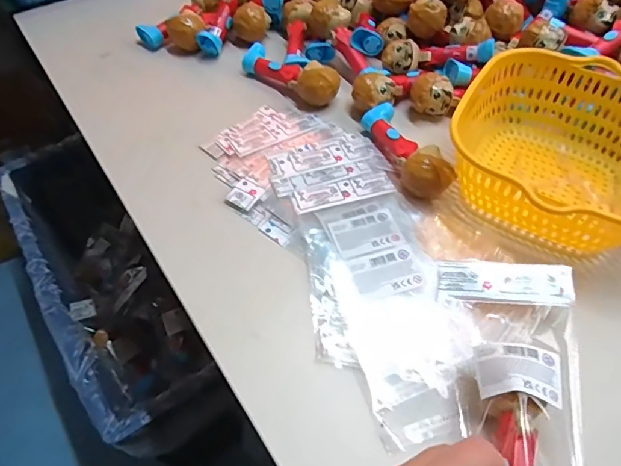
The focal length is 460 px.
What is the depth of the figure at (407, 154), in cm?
45.7
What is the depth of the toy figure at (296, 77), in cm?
53.0
